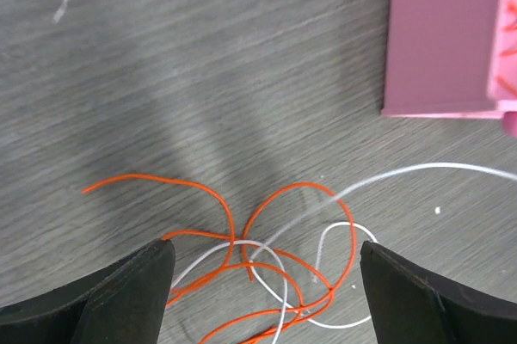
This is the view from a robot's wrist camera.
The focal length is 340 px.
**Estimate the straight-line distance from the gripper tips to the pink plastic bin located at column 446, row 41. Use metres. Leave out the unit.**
0.125

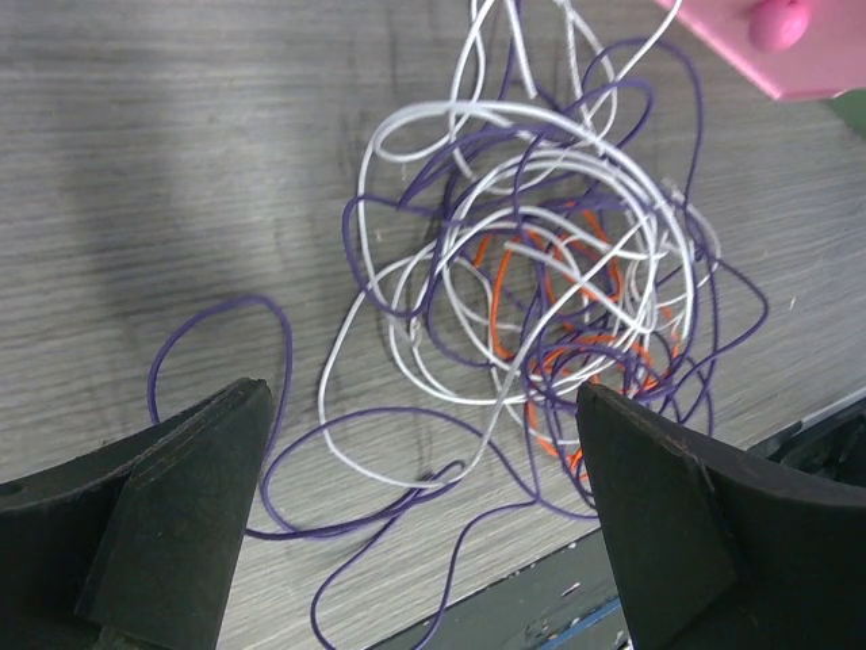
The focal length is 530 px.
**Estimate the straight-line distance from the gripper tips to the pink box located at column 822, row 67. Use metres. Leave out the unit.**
0.226

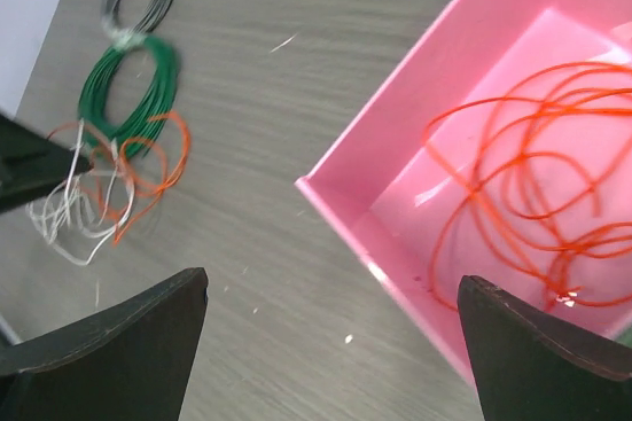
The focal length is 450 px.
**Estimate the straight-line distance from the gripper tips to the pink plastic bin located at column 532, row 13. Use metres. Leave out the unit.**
0.207

